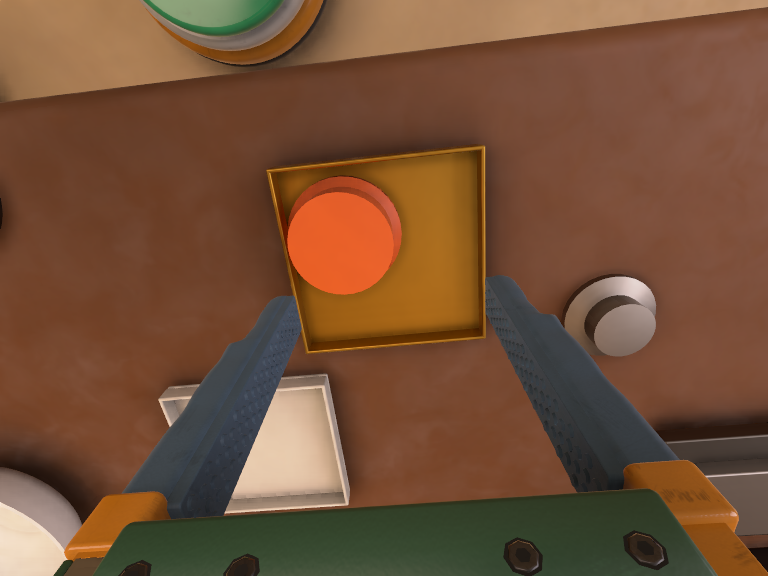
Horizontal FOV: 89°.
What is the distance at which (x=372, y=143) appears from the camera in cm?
26.2

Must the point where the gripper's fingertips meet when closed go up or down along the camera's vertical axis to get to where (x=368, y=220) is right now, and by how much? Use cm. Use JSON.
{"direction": "up", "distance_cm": 4.9}

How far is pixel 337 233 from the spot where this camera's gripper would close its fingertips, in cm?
9.2

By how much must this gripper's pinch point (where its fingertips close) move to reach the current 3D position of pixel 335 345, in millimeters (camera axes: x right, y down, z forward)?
(-41, 38, 138)

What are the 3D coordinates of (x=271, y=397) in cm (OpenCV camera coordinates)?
(-3.7, 3.6, 12.8)

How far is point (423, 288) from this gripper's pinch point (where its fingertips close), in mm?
130

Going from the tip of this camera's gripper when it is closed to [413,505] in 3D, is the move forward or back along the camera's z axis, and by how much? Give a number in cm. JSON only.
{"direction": "back", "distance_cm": 11.0}

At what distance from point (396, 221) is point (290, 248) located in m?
0.074

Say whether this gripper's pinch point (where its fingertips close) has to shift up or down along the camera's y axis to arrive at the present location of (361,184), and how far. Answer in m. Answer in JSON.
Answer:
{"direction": "up", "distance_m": 0.075}

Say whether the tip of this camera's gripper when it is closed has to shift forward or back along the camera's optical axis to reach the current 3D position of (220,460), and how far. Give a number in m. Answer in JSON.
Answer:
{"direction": "back", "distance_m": 0.078}

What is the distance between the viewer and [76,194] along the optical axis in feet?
0.911

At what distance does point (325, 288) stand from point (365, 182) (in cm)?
7.5

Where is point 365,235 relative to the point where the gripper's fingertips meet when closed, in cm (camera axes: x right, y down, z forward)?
(-1.5, -4.0, 7.7)

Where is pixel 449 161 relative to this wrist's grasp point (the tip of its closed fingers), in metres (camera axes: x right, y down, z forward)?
(0.041, -0.091, 0.091)

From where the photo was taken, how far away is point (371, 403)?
349mm

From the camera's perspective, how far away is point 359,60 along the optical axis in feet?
0.817

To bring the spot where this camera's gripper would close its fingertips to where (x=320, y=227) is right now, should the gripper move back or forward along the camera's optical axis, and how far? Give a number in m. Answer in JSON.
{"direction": "forward", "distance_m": 0.076}

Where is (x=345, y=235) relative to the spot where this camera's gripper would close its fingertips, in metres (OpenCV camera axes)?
(-0.027, -0.040, 0.077)

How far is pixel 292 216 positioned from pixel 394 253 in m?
0.075

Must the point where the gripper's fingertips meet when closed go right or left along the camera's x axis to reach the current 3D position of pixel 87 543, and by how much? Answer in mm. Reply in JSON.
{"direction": "left", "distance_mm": 53}
